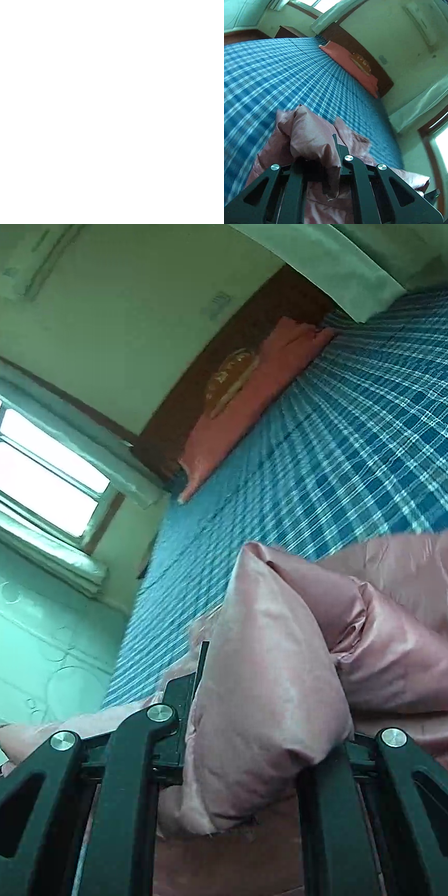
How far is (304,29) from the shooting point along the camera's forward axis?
1.26m

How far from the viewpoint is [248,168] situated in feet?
0.41

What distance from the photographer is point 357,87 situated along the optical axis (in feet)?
3.44

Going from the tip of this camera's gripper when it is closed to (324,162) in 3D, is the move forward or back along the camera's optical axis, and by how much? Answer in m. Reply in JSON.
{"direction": "back", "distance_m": 0.061}

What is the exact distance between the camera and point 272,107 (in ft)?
0.81

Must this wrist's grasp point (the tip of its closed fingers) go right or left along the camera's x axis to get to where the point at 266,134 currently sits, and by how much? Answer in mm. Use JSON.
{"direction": "left", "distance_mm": 145}

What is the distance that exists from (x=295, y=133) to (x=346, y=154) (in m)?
0.05

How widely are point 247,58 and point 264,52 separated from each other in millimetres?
102

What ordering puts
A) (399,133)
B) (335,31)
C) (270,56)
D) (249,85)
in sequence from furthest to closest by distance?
1. (335,31)
2. (399,133)
3. (270,56)
4. (249,85)

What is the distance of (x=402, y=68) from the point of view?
1.52 m

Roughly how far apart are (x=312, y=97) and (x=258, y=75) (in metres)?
0.22

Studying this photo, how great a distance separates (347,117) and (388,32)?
167.7 centimetres

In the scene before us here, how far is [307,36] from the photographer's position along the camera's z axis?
1327mm

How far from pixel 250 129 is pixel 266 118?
5.3 cm

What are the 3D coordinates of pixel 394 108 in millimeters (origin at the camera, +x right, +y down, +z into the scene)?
(865, -49, 1414)

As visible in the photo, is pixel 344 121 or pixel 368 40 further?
pixel 368 40

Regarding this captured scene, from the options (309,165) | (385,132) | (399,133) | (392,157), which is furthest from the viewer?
(399,133)

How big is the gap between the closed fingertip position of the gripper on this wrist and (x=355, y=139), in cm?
28.1

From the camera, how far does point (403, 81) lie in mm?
1532

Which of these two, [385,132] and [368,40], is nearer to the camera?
[385,132]

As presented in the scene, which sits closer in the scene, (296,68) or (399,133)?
(296,68)

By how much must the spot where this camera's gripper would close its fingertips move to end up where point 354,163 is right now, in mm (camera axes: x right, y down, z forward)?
(23, 4, -57)

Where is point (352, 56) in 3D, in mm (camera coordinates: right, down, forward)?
(220, -707, 1215)

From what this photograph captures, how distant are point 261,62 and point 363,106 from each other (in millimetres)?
718

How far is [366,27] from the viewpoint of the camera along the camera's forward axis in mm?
1221

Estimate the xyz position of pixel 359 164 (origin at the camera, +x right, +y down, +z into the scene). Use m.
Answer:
(0.018, 0.039, 0.072)

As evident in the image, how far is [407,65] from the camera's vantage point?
145.5 cm
